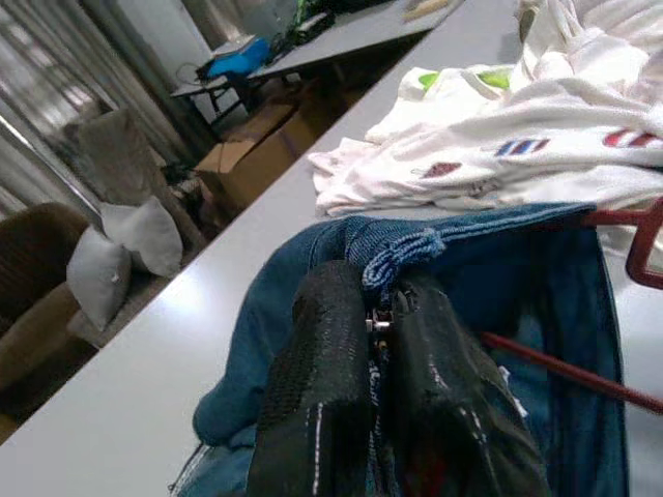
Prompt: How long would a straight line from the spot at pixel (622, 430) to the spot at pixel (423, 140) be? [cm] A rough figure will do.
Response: 40 cm

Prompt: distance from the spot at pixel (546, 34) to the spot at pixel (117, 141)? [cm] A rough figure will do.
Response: 116 cm

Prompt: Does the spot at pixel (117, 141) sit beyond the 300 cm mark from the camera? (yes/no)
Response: no

